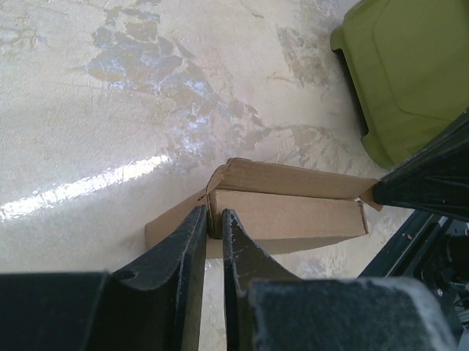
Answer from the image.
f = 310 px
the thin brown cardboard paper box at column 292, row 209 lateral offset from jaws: Right: 1.7 inches.
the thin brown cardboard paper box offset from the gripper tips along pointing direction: 0.7 inches.
